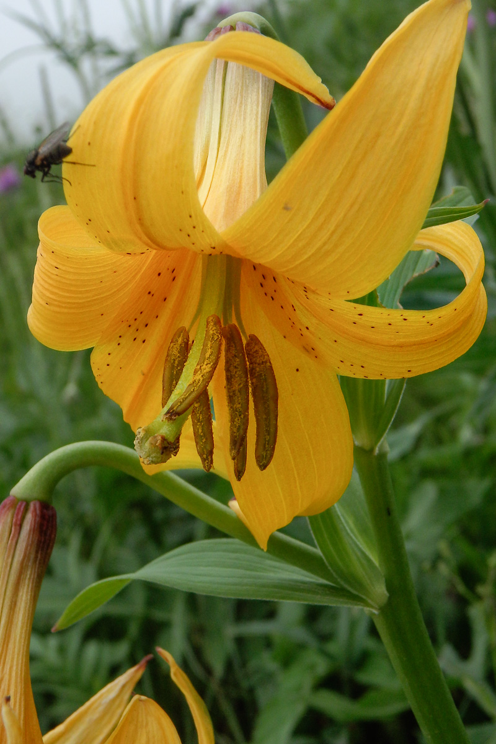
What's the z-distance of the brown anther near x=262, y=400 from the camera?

162 mm.

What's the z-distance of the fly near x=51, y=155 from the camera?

136 mm.

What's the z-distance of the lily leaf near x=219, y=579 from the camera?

179 mm.

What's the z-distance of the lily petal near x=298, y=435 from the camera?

166 mm.

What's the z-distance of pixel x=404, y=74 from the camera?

121 mm.

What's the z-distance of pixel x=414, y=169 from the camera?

124 mm.

